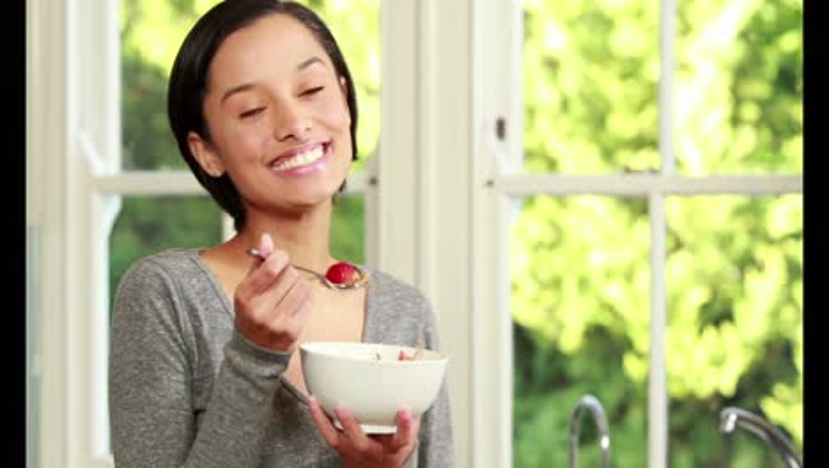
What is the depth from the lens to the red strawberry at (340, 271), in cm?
210.1
